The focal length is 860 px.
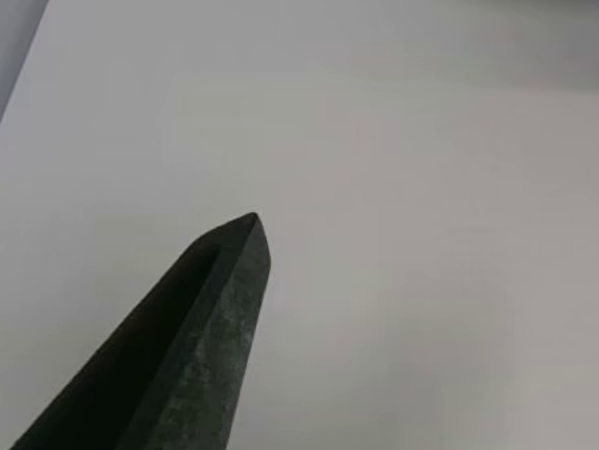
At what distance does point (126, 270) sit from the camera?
36.8cm

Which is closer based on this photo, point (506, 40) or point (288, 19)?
point (506, 40)

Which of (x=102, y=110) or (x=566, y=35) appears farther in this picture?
(x=102, y=110)

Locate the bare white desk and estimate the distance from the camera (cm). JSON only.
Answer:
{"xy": [522, 389], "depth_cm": 29.8}

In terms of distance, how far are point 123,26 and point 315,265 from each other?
162 millimetres

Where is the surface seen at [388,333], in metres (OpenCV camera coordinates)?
(0.034, 0.040, 0.324)

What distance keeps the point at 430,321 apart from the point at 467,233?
3.9 cm

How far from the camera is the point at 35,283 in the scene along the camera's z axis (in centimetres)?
37.7

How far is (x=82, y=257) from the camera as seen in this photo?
0.378 metres

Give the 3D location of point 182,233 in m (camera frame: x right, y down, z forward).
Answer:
(-0.044, 0.004, 0.370)

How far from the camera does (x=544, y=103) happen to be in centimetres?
35.4

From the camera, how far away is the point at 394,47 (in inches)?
15.33

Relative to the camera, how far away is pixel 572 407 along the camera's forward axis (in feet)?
0.951

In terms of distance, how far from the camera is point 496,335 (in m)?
0.311

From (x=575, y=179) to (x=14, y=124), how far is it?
24.7cm

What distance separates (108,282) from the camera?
368 millimetres

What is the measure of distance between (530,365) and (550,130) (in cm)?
10.3

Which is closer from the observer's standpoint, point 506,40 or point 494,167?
point 494,167
